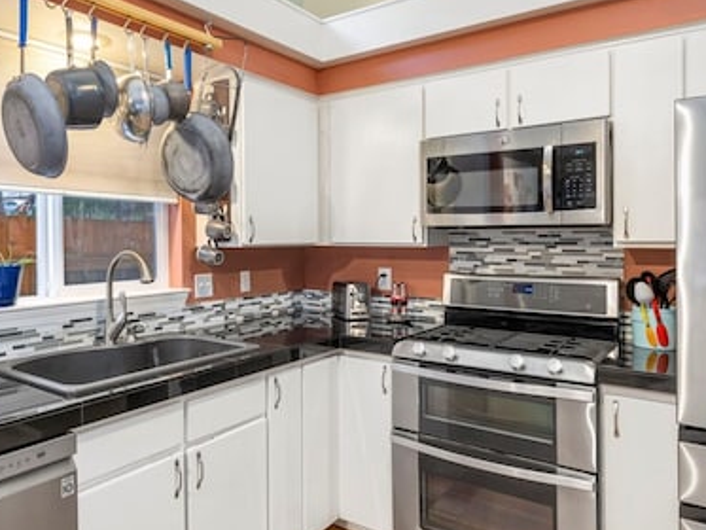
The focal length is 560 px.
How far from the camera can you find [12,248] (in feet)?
6.48

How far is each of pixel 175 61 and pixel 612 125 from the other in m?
1.78

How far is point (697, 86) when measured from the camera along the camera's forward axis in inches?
83.9

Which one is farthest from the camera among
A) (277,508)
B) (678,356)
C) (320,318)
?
(320,318)

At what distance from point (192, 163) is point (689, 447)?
1831 millimetres

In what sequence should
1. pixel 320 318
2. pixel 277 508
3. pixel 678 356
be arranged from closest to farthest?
1. pixel 678 356
2. pixel 277 508
3. pixel 320 318

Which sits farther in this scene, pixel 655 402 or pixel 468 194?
pixel 468 194

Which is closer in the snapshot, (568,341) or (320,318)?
(568,341)

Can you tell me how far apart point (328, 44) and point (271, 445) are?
76.6 inches

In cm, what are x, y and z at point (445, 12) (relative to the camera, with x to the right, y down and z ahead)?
(40, -113, 250)

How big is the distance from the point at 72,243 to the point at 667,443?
224cm

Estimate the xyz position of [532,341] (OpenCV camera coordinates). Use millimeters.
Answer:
(689, 294, 2346)

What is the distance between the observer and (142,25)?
6.10 ft

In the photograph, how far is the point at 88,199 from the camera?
7.29 ft

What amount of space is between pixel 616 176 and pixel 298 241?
4.53 ft

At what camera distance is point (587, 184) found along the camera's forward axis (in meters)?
2.26

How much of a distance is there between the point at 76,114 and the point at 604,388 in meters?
1.91

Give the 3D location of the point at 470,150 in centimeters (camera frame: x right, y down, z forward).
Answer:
(49, -50, 249)

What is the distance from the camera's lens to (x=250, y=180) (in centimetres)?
246

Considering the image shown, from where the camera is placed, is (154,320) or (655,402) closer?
(655,402)

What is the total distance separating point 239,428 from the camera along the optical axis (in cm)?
202

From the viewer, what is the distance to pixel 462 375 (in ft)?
7.24

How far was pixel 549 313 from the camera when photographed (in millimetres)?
2539
